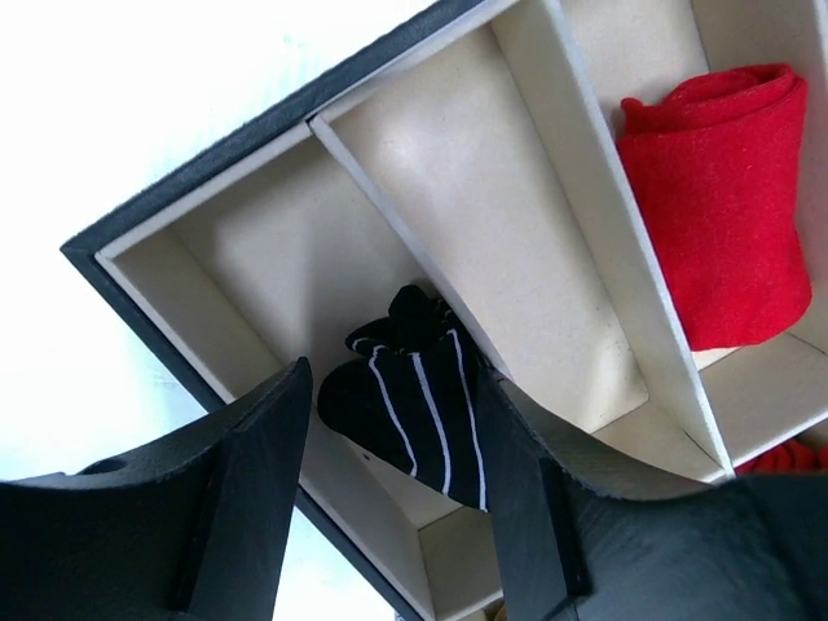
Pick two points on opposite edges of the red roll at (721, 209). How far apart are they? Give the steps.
Physical span ≈ 8.3 cm
Edges: (707, 75), (737, 345)
Apparent span = √((737 - 707)² + (345 - 75)²) = 272 px
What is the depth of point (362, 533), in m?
0.165
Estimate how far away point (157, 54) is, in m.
0.143
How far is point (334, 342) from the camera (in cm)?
18.0
